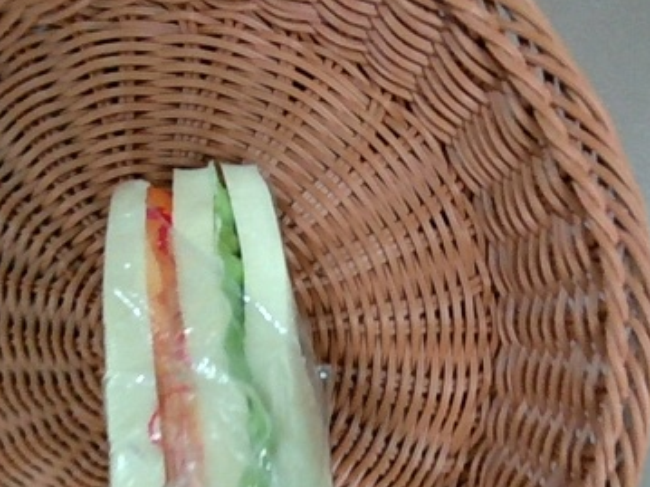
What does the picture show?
A sandwich in clear plastic wrap lies in a brown woven basket.

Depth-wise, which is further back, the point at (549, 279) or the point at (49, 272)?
point at (49, 272)

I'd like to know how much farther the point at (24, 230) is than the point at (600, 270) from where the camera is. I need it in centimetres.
5.0

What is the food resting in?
A brown woven basket

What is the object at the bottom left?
It is a sandwich wrapped in clear plastic.

